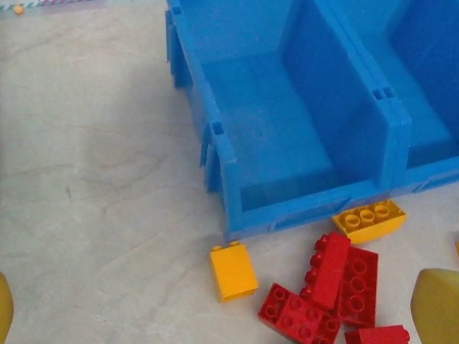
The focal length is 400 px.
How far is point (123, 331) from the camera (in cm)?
33.6
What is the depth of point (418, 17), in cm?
46.8
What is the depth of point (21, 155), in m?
0.41
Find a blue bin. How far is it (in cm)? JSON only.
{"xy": [346, 86], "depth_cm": 37.1}
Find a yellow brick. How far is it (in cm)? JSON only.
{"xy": [237, 280], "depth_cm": 33.3}
